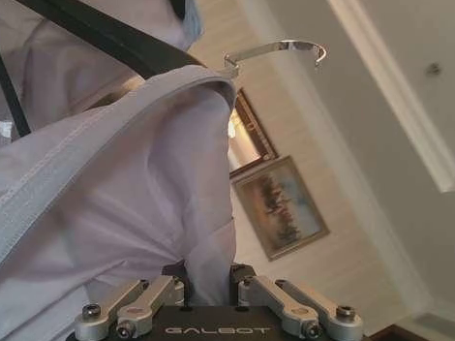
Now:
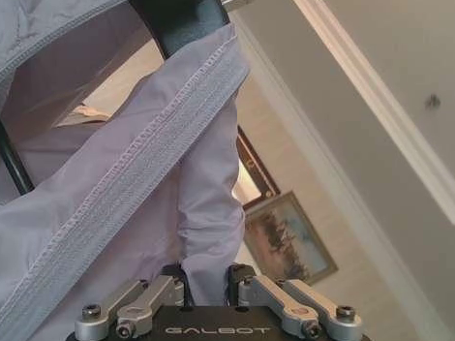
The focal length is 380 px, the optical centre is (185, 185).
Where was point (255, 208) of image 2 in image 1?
[252, 171]
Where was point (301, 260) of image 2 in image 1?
[295, 222]
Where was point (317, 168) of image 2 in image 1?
[316, 133]
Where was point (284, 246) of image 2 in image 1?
[279, 208]
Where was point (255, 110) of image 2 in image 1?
[258, 73]
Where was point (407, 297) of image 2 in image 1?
[393, 262]
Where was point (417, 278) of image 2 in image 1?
[405, 244]
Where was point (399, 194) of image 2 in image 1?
[394, 161]
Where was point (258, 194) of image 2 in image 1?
[257, 157]
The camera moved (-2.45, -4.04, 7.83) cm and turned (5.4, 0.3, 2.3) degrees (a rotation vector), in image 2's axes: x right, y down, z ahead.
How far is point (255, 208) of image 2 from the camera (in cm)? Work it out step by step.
Same point in image 1: (252, 171)
Lens distortion: small
Corrected for the turn = (252, 171) rotated by (-5.4, -0.3, -2.3) degrees = (250, 204)
Disparity in x = 250 - 255 = -5 px, too small to triangulate
Depth by eye ~ 353.2 cm
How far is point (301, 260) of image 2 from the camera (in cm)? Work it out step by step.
Same point in image 1: (295, 222)
Lens distortion: small
Corrected for the turn = (295, 222) rotated by (-5.4, -0.3, -2.3) degrees = (296, 254)
Disparity in y = 254 - 260 = -6 px, too small to triangulate
Depth by eye ~ 342.5 cm
